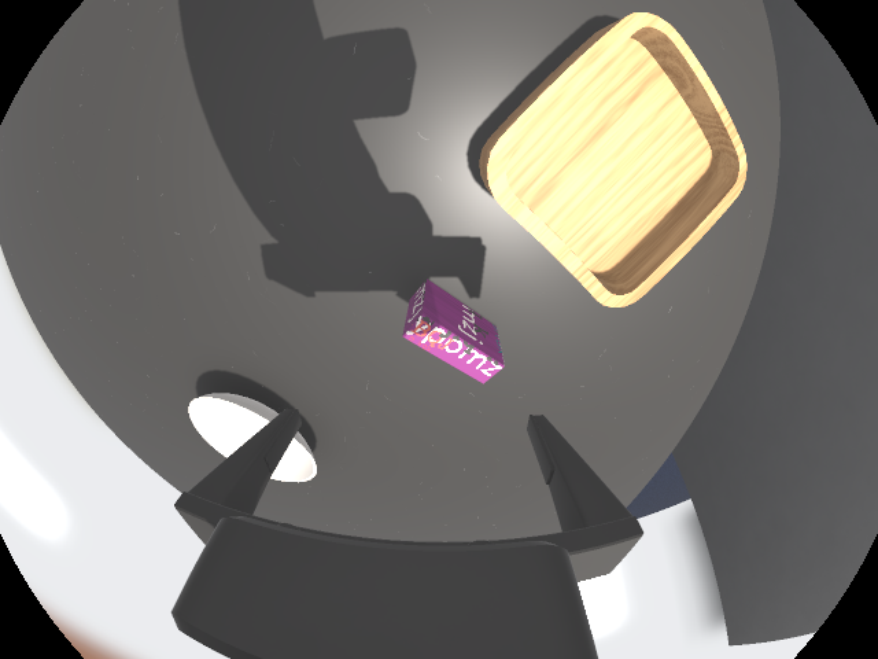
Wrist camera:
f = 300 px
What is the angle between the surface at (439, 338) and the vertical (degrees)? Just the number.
89
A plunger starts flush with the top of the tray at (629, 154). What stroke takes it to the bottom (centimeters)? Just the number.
2.1
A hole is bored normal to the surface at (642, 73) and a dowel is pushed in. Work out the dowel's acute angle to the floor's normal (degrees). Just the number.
0
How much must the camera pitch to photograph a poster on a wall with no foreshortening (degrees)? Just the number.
54
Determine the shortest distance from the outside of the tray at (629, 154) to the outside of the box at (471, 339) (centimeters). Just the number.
5.4
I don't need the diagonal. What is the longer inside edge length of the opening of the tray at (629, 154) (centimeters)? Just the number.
10.6
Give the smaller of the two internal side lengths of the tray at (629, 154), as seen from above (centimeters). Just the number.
8.7
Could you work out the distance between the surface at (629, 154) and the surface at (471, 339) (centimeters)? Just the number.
12.0
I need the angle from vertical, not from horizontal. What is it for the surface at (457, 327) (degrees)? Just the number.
1
